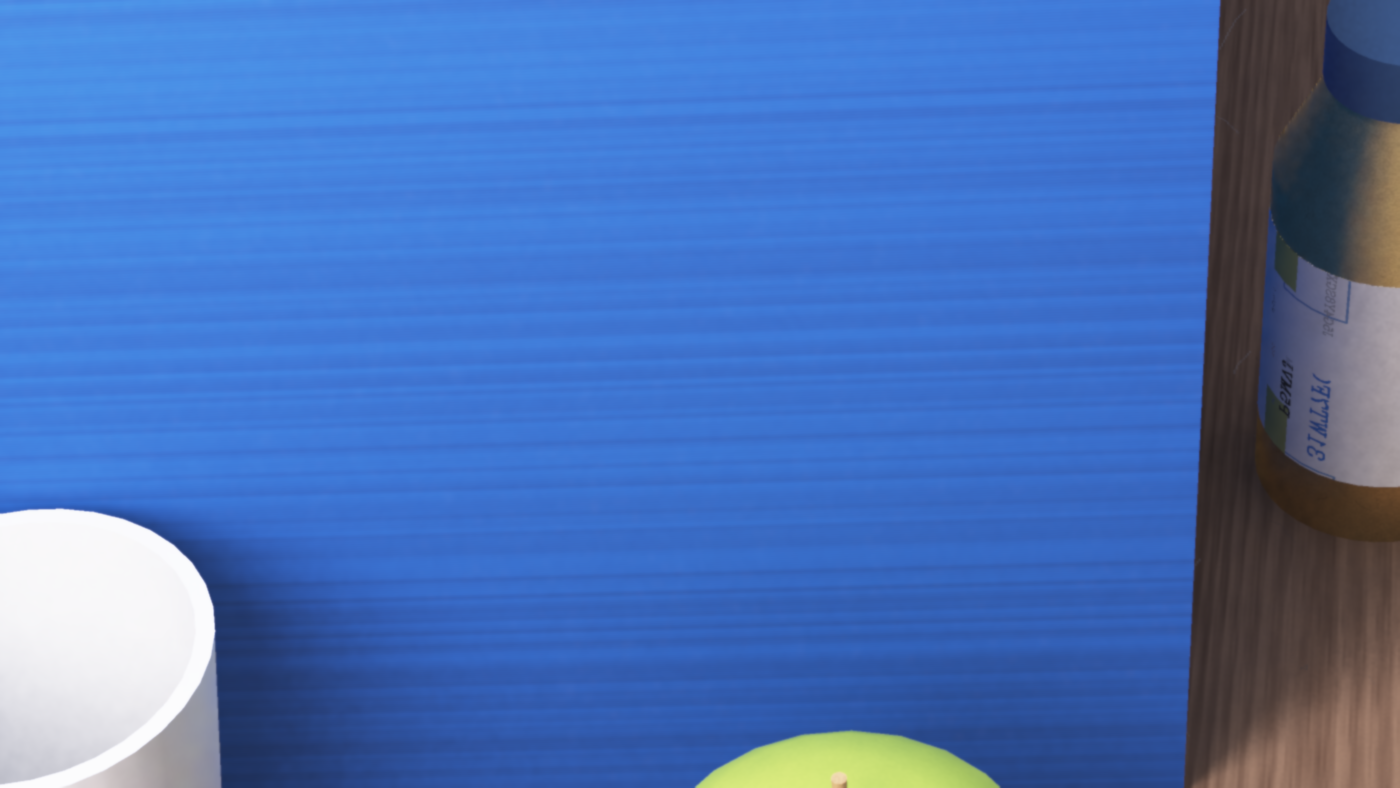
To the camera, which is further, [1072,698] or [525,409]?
[1072,698]

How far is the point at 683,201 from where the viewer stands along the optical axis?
565 mm

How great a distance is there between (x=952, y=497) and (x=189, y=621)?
0.427 feet

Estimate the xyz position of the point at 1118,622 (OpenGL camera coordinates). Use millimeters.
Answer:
(73, -40, -626)

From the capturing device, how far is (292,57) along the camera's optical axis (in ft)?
1.797

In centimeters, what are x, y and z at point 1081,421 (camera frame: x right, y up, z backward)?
(6.3, -0.5, -59.5)

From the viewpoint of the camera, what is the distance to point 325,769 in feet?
2.156

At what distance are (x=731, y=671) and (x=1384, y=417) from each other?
0.455ft

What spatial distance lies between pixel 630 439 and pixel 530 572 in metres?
0.037

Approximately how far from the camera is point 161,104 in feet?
1.819

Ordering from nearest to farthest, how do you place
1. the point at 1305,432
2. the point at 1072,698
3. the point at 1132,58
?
the point at 1132,58
the point at 1072,698
the point at 1305,432

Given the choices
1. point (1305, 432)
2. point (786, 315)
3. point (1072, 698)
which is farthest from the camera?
point (1305, 432)

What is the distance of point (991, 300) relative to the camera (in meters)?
0.577

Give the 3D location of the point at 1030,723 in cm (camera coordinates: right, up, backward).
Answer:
(6.0, -5.9, -64.4)

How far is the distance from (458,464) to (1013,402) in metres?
0.094

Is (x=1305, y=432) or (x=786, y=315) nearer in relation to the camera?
(x=786, y=315)

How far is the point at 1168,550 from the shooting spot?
614mm

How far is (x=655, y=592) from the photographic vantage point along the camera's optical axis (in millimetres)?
624

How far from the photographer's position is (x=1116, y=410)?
0.593 m

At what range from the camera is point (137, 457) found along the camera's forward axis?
60.5 centimetres

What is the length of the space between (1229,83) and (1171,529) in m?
0.226

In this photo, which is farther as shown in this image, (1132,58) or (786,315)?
(786,315)

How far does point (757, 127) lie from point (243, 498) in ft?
0.392
